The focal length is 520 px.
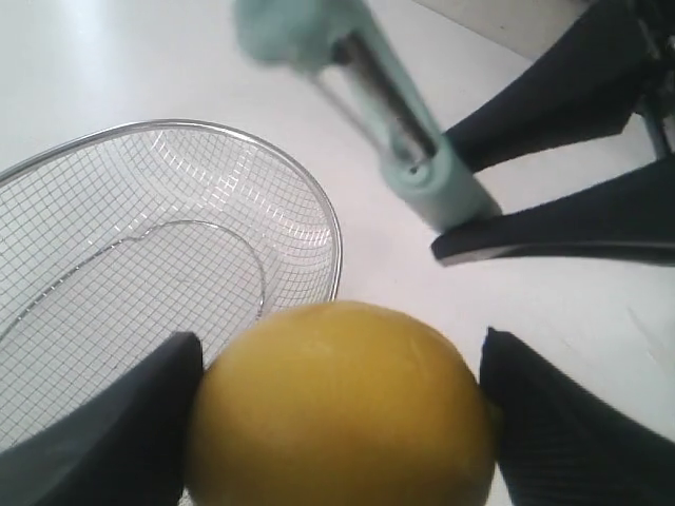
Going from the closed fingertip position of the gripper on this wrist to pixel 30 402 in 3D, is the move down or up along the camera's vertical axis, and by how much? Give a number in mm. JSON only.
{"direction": "down", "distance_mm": 65}

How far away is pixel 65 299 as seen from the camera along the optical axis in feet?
1.09

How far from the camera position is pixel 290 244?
0.37 m

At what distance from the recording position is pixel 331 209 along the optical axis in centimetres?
34.6

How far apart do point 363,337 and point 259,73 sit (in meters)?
0.47

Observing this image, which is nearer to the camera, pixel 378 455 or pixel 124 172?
pixel 378 455

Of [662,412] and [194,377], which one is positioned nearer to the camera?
[194,377]

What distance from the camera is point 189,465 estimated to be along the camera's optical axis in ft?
0.32

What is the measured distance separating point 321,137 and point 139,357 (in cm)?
25.4

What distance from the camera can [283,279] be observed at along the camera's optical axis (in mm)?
365

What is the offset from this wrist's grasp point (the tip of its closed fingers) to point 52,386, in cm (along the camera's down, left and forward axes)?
(5.8, 16.5, 18.2)

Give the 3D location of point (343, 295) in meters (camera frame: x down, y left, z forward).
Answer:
(0.049, -0.005, 0.385)

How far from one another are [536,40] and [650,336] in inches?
15.64

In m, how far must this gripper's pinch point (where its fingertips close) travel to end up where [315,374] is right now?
0.03

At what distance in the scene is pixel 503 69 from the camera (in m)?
0.63

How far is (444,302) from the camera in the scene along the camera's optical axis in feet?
1.31

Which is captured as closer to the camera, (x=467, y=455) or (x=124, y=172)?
(x=467, y=455)

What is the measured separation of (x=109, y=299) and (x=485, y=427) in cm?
29.6

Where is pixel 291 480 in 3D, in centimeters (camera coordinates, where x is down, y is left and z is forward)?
(4.1, 0.7, 8.5)

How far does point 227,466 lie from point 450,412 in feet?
0.13

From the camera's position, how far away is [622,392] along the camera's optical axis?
38.0 centimetres

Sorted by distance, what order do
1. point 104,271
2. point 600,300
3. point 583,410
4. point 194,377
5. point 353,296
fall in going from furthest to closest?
point 600,300, point 353,296, point 104,271, point 194,377, point 583,410

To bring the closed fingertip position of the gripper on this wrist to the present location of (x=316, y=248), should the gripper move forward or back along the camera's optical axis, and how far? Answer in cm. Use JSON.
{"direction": "forward", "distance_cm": 23.0}

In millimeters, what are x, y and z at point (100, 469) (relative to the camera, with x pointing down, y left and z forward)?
(32, 32, 71)

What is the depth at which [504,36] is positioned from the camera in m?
0.67

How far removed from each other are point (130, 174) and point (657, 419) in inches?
16.09

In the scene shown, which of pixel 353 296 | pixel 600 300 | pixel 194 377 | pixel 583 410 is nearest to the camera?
pixel 583 410
